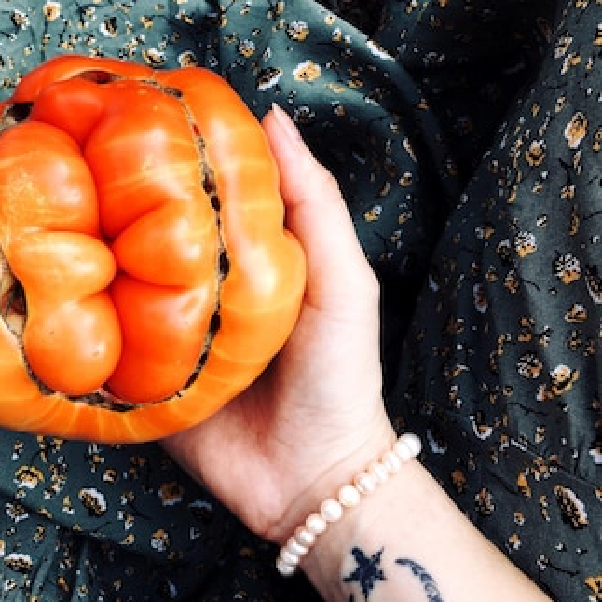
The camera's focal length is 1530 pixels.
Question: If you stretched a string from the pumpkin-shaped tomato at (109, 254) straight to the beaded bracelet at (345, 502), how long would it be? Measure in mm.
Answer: 128

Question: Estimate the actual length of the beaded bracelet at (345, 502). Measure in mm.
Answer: 65

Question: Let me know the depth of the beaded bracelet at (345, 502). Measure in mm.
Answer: 523

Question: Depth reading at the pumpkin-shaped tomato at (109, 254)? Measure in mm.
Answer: 467

